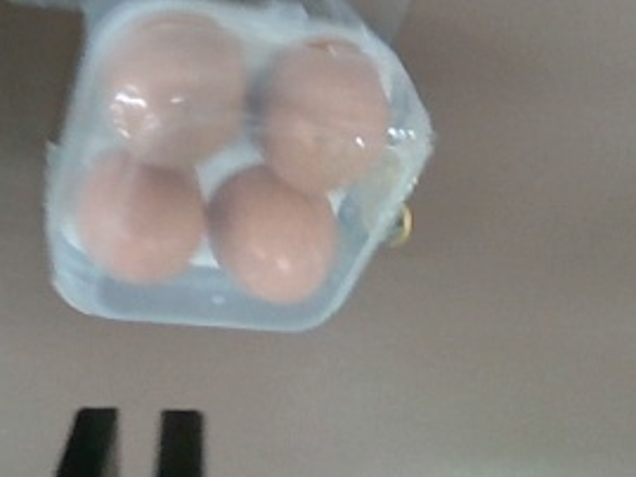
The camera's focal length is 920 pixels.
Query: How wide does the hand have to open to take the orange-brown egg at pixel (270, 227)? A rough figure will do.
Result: 4 centimetres
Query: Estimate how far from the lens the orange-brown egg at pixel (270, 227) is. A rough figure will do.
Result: 27 centimetres
